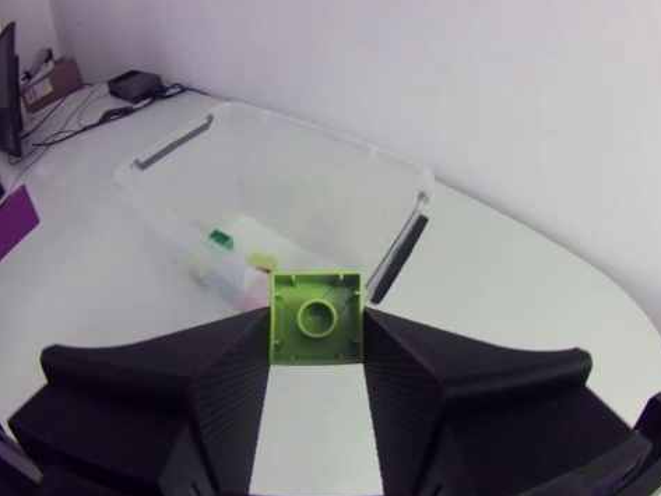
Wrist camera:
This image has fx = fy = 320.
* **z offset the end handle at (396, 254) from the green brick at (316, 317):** 12.4 cm
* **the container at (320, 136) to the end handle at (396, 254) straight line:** 16.7 cm
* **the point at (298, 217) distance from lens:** 41.5 cm
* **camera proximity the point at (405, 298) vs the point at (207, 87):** The point at (405, 298)
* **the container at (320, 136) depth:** 32.4 cm
